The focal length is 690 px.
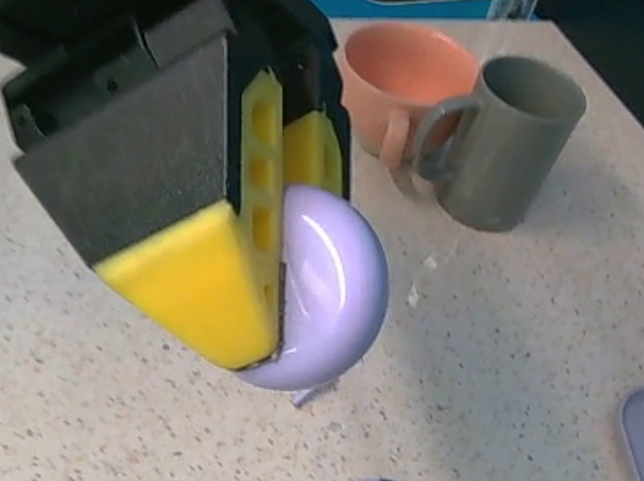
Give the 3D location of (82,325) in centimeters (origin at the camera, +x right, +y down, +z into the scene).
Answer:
(-15.0, 5.4, 43.3)

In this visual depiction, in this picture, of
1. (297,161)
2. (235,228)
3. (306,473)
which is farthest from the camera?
(306,473)

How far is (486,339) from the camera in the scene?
18.94 inches

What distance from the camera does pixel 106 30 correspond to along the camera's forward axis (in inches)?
6.12

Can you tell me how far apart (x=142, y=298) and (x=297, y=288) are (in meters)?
0.034

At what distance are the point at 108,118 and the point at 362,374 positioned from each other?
324mm

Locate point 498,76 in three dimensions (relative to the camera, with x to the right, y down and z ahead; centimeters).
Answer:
(13.2, -12.2, 52.3)

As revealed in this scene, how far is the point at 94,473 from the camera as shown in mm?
370

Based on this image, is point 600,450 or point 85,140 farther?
point 600,450

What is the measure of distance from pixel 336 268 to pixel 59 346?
1.044 ft

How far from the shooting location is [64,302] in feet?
1.452

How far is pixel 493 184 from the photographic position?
1.709 feet

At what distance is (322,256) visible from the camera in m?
0.155

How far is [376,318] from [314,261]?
1.9cm

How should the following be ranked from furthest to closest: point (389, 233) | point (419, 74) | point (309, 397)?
point (419, 74), point (389, 233), point (309, 397)

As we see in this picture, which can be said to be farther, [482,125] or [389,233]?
[389,233]

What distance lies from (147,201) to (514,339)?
391 millimetres

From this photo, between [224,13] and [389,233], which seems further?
[389,233]

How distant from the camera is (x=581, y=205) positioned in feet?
1.979

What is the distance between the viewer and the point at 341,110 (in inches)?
7.80

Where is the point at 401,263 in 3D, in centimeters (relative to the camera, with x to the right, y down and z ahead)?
(6.0, 1.8, 51.7)

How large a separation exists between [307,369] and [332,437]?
0.875 feet

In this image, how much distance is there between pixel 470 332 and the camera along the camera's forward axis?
48.4 cm
